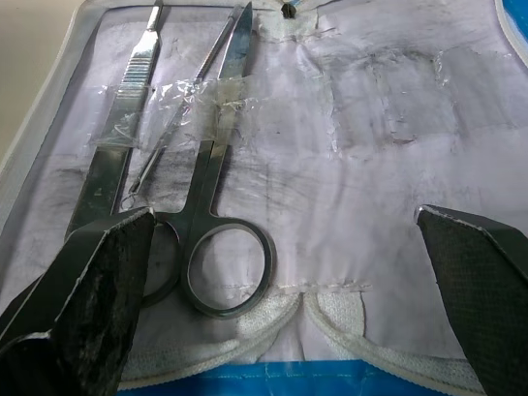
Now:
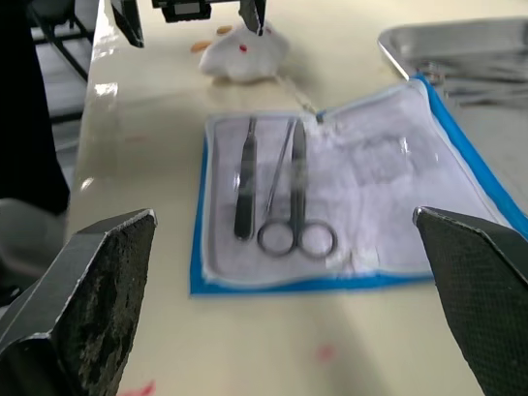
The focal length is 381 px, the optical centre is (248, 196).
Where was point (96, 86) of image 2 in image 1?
out of view
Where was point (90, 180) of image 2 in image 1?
out of view
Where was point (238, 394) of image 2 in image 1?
out of view
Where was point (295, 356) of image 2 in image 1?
out of view
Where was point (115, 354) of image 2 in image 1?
on the gripper
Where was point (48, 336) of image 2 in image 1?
on the gripper
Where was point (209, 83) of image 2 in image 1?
out of view
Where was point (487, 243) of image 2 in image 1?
on the gripper
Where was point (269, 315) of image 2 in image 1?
out of view
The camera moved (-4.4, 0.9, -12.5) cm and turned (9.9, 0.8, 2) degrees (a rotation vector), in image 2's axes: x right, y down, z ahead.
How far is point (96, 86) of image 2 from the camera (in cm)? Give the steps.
In image 1: out of view, so can't triangulate
Depth by eye ≈ 37.6 cm
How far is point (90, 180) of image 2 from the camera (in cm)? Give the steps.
In image 1: out of view, so can't triangulate
Depth by eye ≈ 27.3 cm
